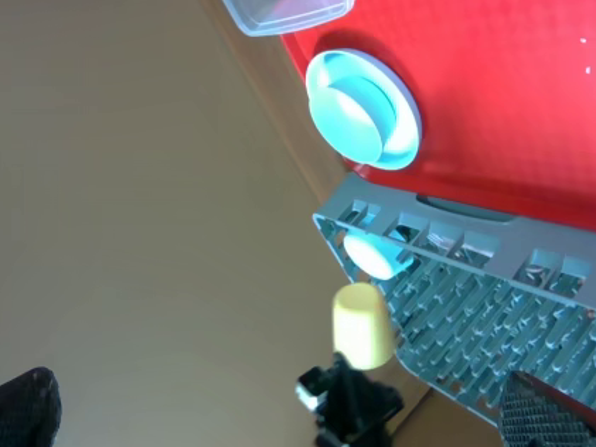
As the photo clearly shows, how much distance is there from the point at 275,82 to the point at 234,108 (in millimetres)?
95

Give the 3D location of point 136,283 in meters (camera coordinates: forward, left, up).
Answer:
(0.759, 0.271, -0.101)

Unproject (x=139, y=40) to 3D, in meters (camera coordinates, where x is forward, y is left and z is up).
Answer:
(0.680, 0.240, 0.277)

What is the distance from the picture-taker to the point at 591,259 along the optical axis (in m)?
0.458

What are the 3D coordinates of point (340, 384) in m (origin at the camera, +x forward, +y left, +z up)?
(0.563, -0.051, -0.196)

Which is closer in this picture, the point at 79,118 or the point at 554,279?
the point at 554,279

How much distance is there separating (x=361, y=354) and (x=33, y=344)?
0.503m

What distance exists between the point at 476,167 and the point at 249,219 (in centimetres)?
43.8

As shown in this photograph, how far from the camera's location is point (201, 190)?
793 mm

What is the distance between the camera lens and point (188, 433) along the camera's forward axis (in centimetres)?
88.6

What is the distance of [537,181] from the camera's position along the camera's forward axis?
0.501 m

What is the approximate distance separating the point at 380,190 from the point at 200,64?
1.167 feet

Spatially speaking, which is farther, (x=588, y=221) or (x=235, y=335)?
(x=235, y=335)

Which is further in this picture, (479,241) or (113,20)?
(113,20)

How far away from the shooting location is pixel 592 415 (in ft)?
0.240

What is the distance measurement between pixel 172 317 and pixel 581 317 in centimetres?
61.7

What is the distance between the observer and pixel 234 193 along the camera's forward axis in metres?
0.831

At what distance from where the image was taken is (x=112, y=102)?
0.677 metres

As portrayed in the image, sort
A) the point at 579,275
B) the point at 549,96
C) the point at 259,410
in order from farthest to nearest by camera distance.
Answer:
the point at 259,410 > the point at 579,275 > the point at 549,96

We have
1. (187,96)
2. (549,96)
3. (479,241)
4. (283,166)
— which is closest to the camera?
(549,96)

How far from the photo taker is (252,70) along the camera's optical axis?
760mm

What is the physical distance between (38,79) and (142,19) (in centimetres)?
17.5

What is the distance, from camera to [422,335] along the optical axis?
2.840 ft
